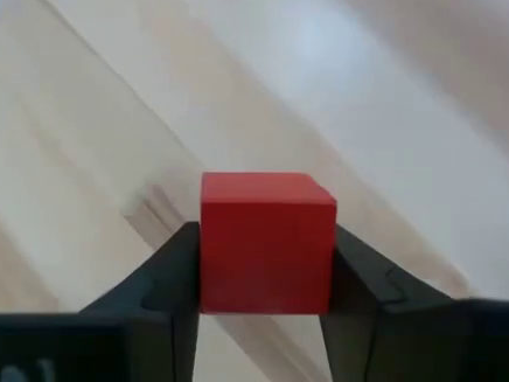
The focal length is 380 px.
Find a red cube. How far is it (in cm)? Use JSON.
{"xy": [269, 212], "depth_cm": 8.6}
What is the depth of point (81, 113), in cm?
17.8
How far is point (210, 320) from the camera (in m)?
0.169
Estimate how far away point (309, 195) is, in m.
0.090
